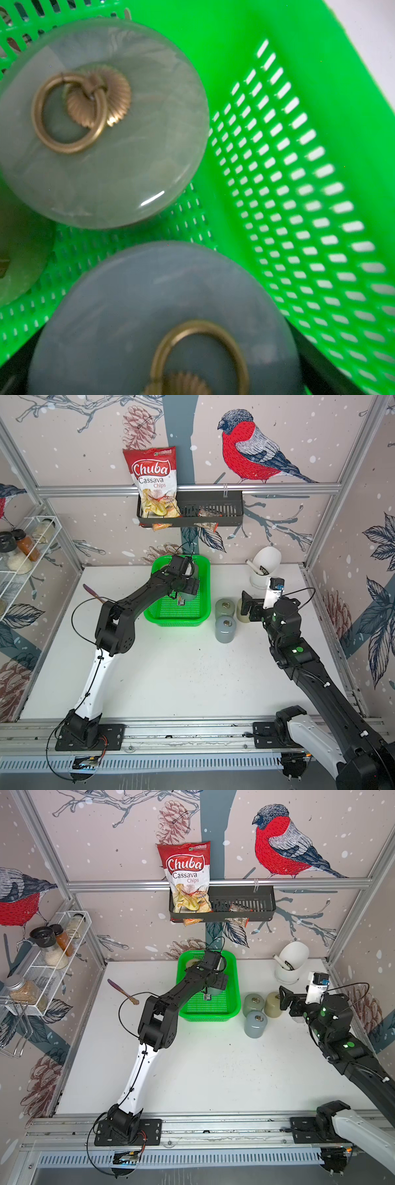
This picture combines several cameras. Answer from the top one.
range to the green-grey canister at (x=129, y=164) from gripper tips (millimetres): 65
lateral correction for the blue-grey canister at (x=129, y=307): left
